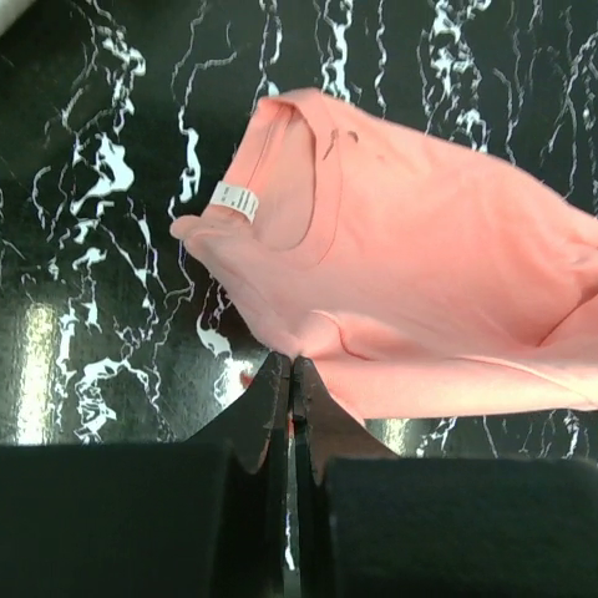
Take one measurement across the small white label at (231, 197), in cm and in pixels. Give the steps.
True span ≈ 3.1 cm
Opposite edges: (214, 190), (257, 209)
Span in pixels = √((257 − 214)² + (209 − 190)²) = 47 px
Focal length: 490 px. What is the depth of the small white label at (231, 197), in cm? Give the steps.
Depth = focal length × true span ÷ span in pixels = 490 × 3.1 ÷ 47 = 32.3 cm
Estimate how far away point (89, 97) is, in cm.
32.8
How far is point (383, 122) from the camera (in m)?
0.37
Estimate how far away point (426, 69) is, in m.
0.41
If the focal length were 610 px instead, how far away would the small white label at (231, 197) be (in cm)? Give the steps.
Depth = focal length × true span ÷ span in pixels = 610 × 3.1 ÷ 47 = 40.2 cm
